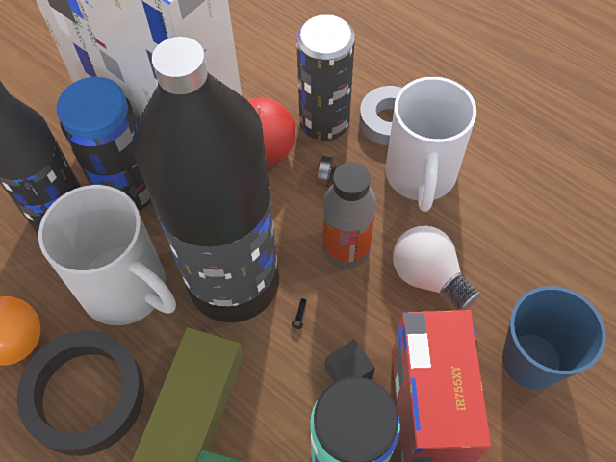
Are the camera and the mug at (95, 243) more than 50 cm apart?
yes
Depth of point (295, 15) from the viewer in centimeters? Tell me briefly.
85.2 cm or so.
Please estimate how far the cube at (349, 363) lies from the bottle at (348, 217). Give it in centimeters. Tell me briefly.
Close to 12.5 cm.
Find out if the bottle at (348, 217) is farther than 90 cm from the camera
no
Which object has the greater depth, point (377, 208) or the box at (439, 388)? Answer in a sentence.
Point (377, 208) is farther.
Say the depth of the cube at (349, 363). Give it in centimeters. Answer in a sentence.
I'd estimate 62.2 cm.
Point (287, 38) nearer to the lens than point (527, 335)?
no
